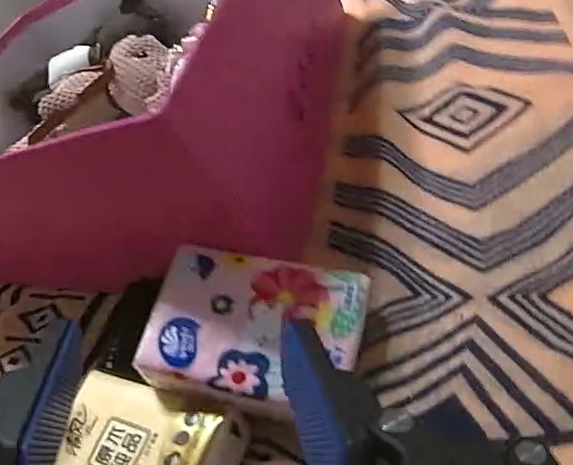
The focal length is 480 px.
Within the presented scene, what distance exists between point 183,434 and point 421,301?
3.95 inches

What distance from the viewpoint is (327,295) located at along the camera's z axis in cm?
16.7

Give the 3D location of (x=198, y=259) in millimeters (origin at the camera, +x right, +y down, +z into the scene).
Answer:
(-33, 10, 178)

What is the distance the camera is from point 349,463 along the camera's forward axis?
0.252 feet

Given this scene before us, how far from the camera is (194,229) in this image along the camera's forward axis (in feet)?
0.583

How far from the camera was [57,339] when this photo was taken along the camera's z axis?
97 millimetres

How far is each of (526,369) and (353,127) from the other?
0.512 feet

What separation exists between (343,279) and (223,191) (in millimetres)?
53

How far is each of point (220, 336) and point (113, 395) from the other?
0.058 meters

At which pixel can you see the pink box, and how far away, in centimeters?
(121, 190), 16.6 centimeters

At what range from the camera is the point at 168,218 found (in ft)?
0.572

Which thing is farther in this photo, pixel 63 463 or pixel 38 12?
pixel 38 12

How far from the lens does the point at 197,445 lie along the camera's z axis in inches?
5.97

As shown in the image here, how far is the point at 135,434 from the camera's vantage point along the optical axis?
0.161 m

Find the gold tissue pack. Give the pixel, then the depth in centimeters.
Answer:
(148,460), 15.2 centimeters

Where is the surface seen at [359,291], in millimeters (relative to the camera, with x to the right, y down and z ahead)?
(26, 21, 169)

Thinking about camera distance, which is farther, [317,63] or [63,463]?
[317,63]

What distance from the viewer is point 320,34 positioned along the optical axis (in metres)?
0.269

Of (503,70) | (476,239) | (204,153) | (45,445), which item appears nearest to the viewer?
(45,445)
